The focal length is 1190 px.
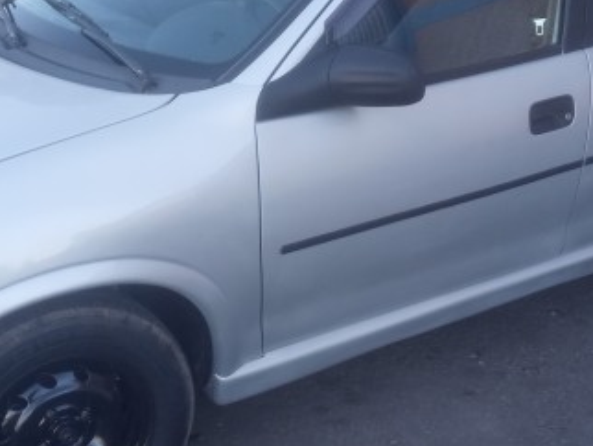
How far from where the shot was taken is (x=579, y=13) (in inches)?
145

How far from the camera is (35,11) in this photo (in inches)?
141

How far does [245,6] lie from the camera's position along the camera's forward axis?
3.32 meters

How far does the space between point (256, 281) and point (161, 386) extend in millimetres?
365

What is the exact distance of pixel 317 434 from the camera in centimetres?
371

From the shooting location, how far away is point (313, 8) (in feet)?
10.3

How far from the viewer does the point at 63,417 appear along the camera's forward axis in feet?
9.73

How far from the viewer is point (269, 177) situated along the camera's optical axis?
3035mm

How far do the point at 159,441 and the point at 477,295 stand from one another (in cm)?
114

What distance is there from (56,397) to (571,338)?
7.15 ft

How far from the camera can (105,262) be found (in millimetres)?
2803

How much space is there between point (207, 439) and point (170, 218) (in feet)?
3.32

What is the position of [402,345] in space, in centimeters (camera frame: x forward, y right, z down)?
(426, 38, 44)

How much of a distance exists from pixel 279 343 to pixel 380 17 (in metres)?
0.94

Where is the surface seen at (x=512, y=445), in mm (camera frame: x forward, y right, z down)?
(3716, 670, 687)

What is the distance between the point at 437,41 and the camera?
3370mm

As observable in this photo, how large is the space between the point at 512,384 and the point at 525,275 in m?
0.44

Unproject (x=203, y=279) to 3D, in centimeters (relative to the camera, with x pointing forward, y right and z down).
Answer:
(300, -23, 14)
